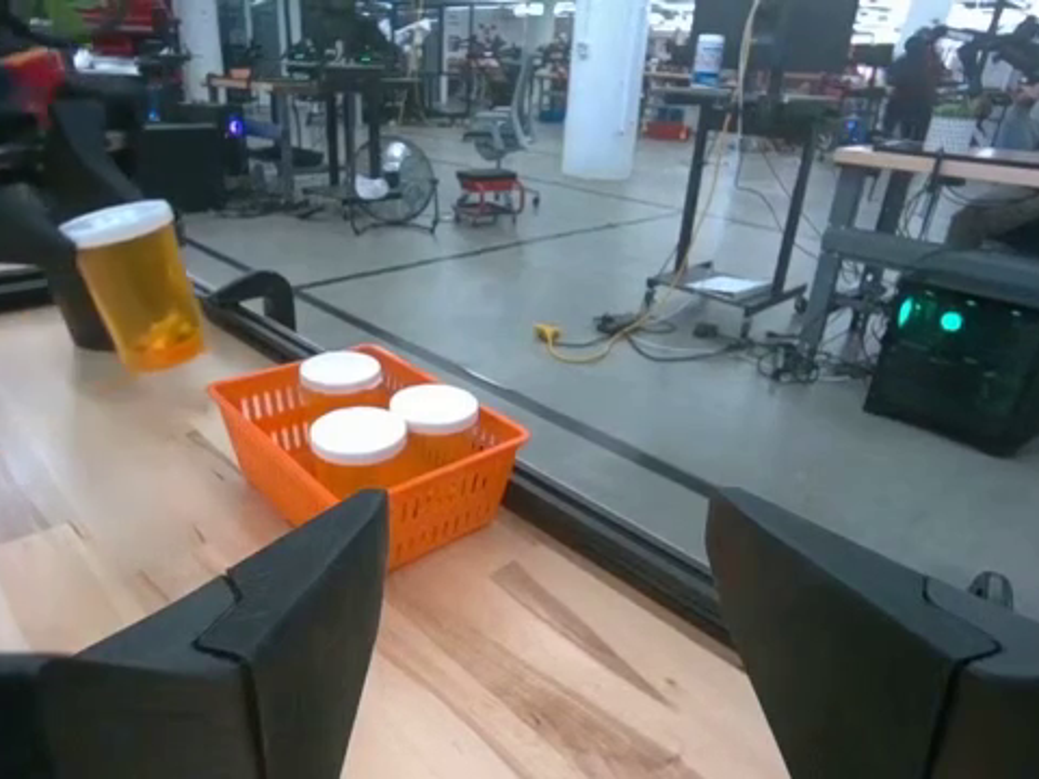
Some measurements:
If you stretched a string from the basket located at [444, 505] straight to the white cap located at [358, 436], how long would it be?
About 5.4 cm apart.
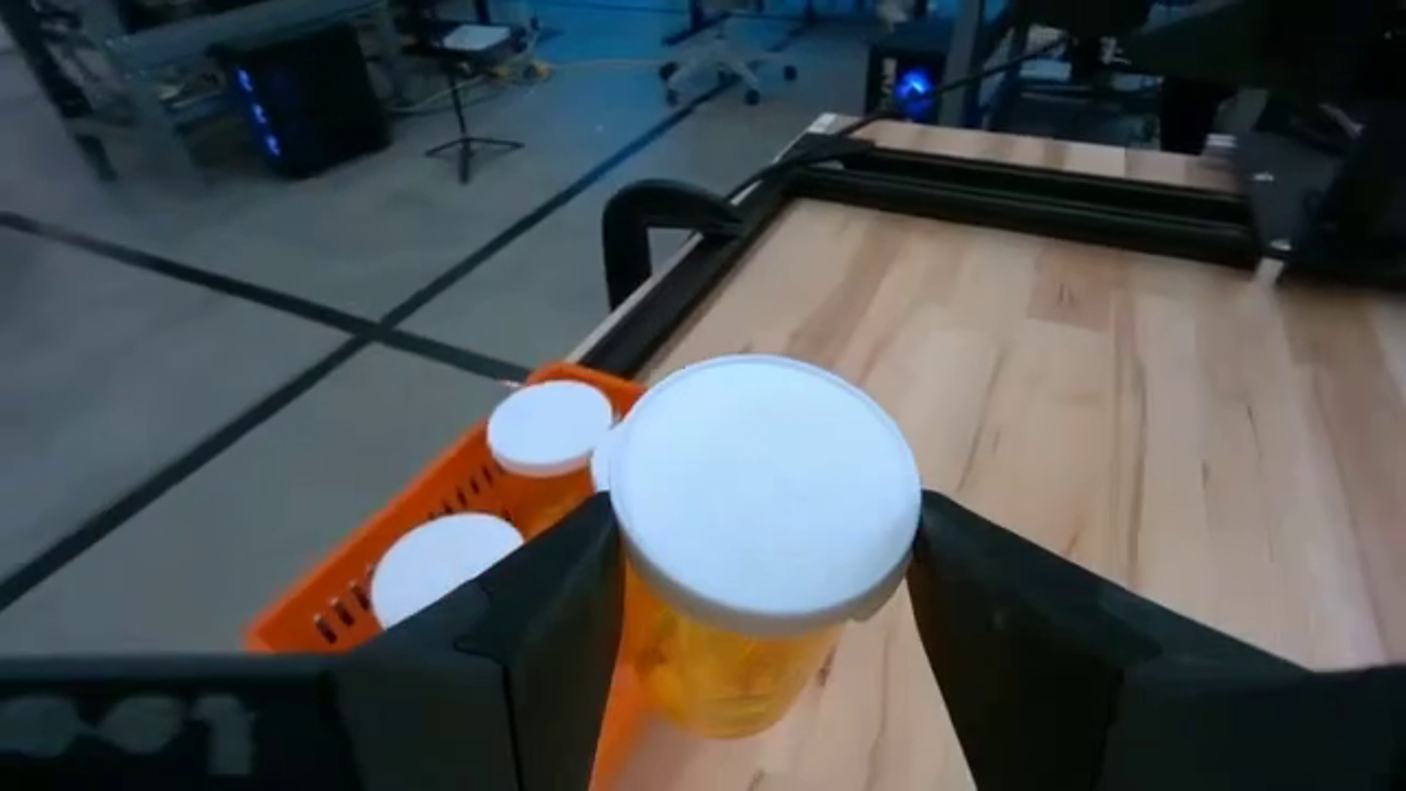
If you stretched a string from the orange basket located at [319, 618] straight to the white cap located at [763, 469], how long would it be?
About 18.3 cm apart.
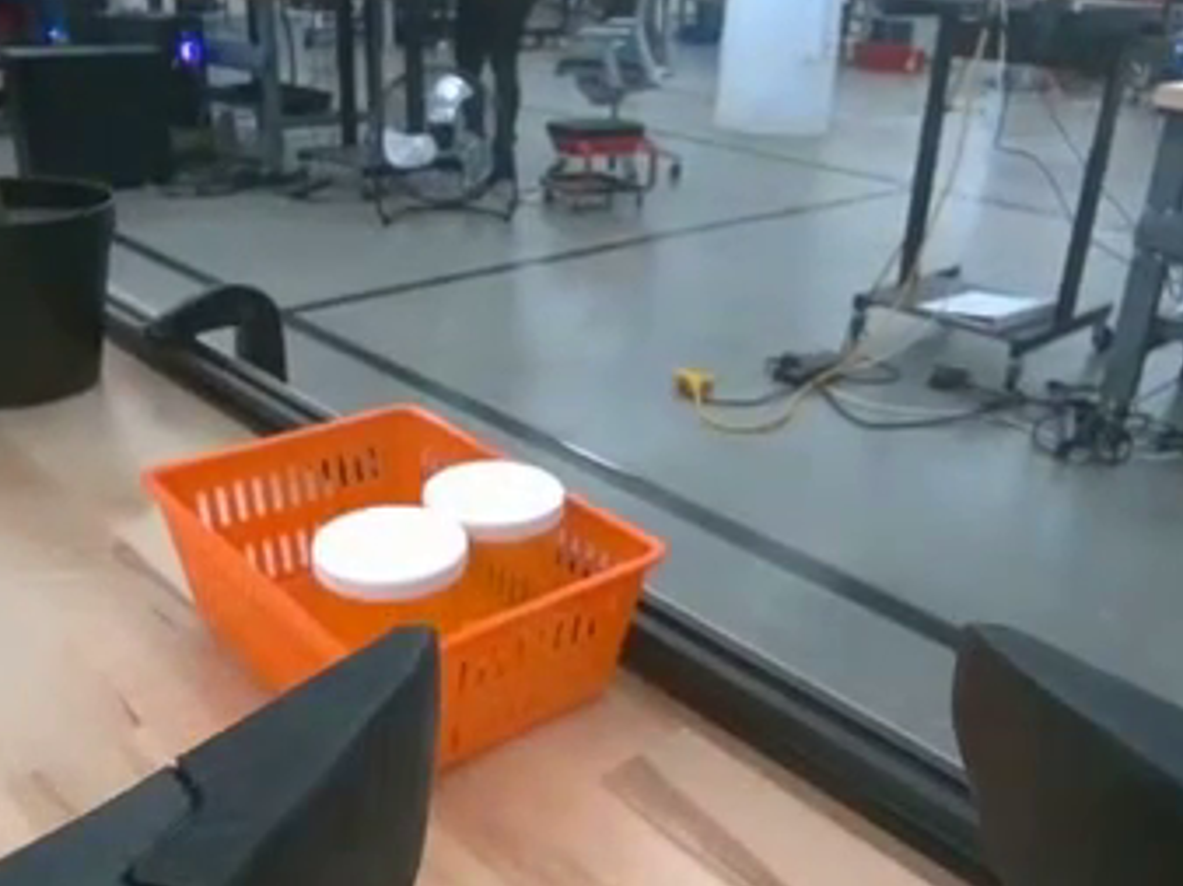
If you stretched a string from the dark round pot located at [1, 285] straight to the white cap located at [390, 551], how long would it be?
About 33.2 cm apart.
